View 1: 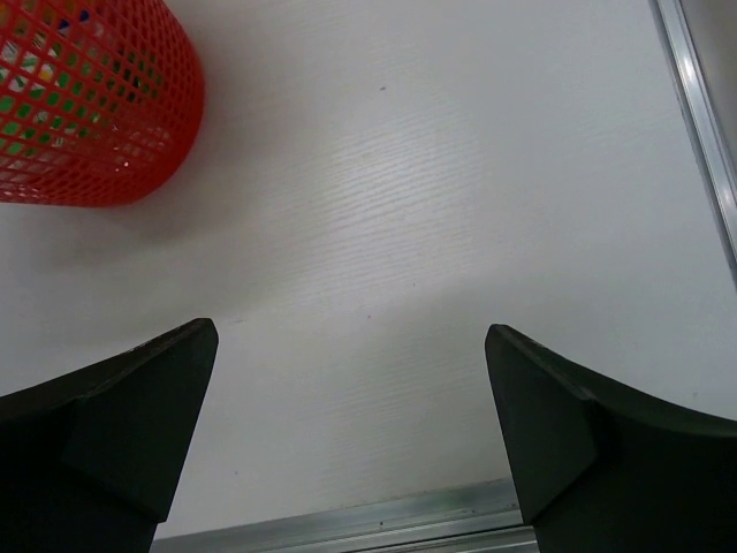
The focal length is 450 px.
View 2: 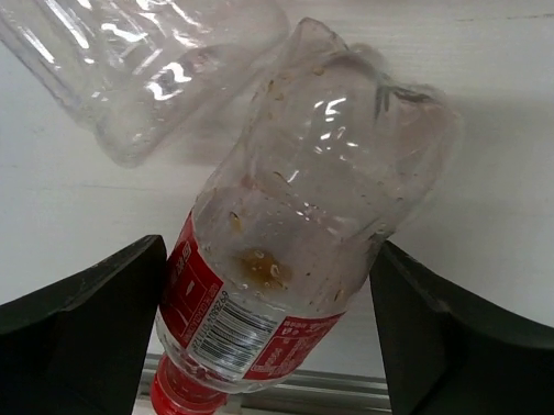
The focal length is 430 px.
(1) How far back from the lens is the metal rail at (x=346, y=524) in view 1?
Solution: Approx. 33.7 centimetres
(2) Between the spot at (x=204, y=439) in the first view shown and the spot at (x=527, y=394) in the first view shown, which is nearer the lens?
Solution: The spot at (x=527, y=394) in the first view shown
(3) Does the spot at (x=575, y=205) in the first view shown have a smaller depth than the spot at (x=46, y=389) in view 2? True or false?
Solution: False
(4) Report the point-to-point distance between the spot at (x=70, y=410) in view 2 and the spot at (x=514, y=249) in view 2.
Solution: Approx. 15.2 centimetres
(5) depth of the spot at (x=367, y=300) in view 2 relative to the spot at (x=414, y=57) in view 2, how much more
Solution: Approx. 4.3 centimetres
